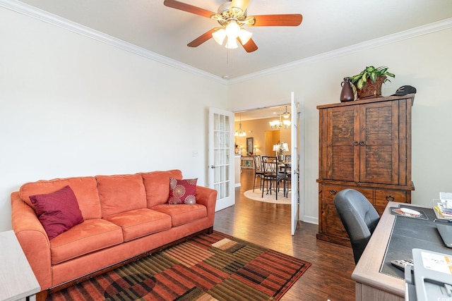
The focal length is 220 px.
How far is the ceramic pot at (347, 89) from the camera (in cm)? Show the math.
Endpoints: (345, 77), (347, 101)
Physical span ≈ 34.3 cm
Span in the image = √((347 − 345)² + (101 − 77)²) = 24 px
Distance from the camera = focal length × physical span / span in the image = 220 × 34.3 / 24 = 314.4 cm
